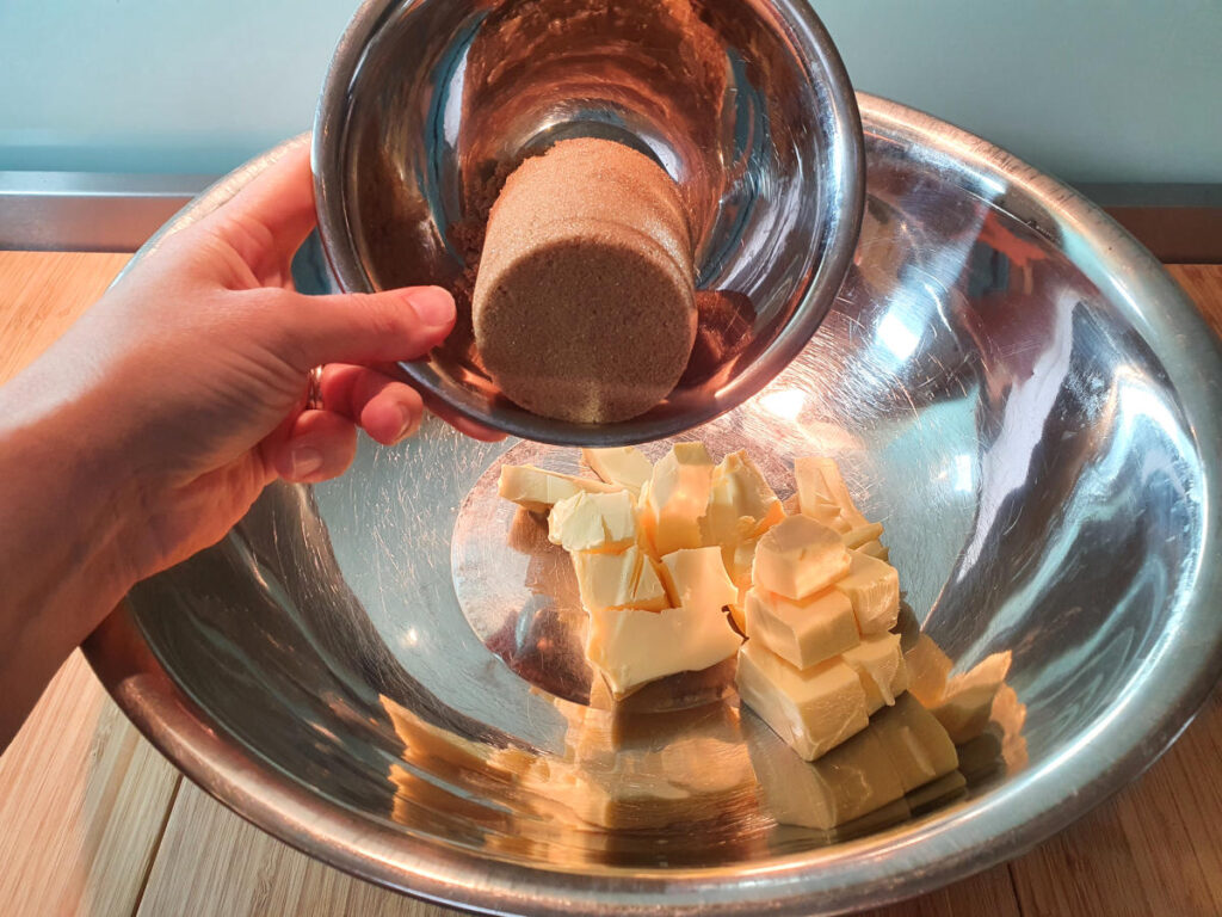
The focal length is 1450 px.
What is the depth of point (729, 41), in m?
0.44
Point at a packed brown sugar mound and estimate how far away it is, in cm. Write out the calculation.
Position in the image: (587, 285)
Edges: (579, 422), (592, 141)
Size in the image = √((592 - 579)² + (422 - 141)²) = 281 px
Real size ≈ 8.0 cm
Distance from the camera = focal length × real size / size in the image = 1450 × 8.0 / 281 = 41.3 cm
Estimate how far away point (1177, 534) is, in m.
0.43
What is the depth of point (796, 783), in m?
0.45
